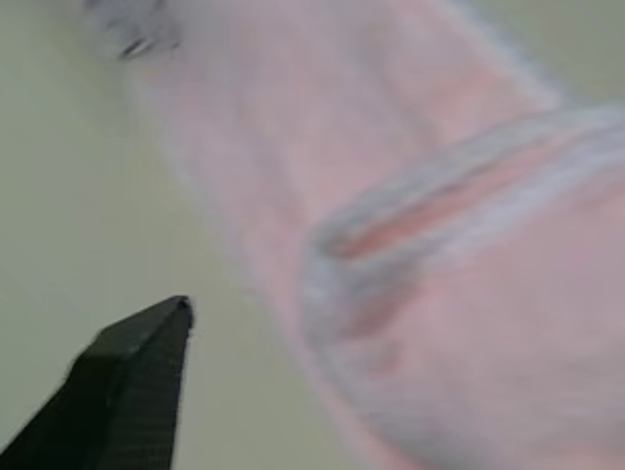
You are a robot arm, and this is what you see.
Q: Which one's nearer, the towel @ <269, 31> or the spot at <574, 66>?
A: the spot at <574, 66>
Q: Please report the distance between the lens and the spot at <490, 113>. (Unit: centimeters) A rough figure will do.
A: 24 centimeters
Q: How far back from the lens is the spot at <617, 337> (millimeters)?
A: 212 millimeters
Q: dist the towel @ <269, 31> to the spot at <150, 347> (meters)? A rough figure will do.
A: 0.20 meters
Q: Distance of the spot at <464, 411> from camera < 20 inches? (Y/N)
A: Y
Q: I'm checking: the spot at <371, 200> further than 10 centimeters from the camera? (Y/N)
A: Y
